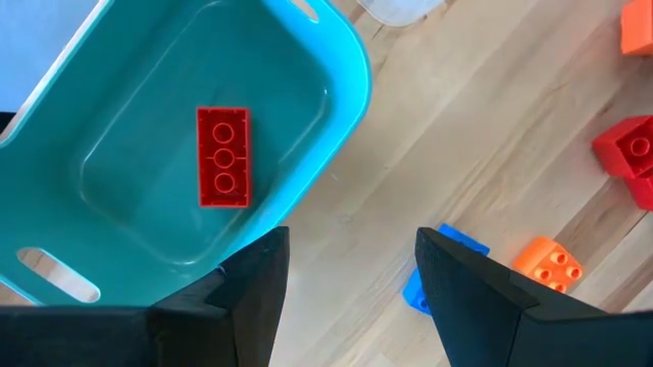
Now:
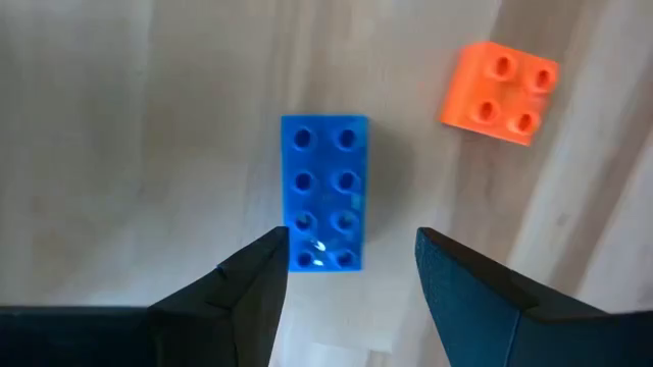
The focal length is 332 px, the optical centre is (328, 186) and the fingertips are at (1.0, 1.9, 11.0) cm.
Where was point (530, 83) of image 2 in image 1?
[568, 272]
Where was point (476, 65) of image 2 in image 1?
[548, 252]
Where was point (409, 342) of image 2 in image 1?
out of view
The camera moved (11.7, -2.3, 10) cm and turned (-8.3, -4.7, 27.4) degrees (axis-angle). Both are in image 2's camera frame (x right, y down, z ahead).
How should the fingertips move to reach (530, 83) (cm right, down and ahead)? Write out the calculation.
Same point in image 1: (568, 272)
Lens distortion: small
Without the rotation = (568, 272) rotated by (8.3, 4.7, -27.4) degrees = (613, 95)
Parallax in x = 613 - 530 = 83 px
Pixels from centre = 613 - 328 = 285 px
Depth = (focal length × move right - pixels from centre × move ahead) / parallax = (332 × 11.7 - 285 × 10) / 83 = (3884.4 - 2850) / 83 = 1034.4 / 83 = 12.5 cm
Right of the camera = (x - centre x) × depth / focal length = (530 - 328) × 12.5 / 332 = 7.6 cm
Down from the camera = (y - centre y) × depth / focal length = (83 - 186) × 12.5 / 332 = -3.9 cm
From the fingertips = (right, down, depth) - fingertips = (7.6, -3.9, 12.5) - (1.0, 1.9, 11.0) = (6.6, -5.8, 1.5) cm
Would closing now pinch that exact spot? no
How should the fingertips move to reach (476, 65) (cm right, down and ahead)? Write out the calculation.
Same point in image 1: (548, 252)
Lens distortion: small
Without the rotation = (548, 252) rotated by (8.3, 4.7, -27.4) degrees = (585, 86)
Parallax in x = 585 - 476 = 109 px
Pixels from centre = 585 - 328 = 257 px
Depth = (focal length × move right - pixels from centre × move ahead) / parallax = (332 × 11.7 - 257 × 10) / 109 = (3884.4 - 2570) / 109 = 1314.4 / 109 = 12.1 cm
Right of the camera = (x - centre x) × depth / focal length = (476 - 328) × 12.1 / 332 = 5.4 cm
Down from the camera = (y - centre y) × depth / focal length = (65 - 186) × 12.1 / 332 = -4.4 cm
From the fingertips = (right, down, depth) - fingertips = (5.4, -4.4, 12.1) - (1.0, 1.9, 11.0) = (4.4, -6.3, 1.1) cm
Would closing now pinch that exact spot? no
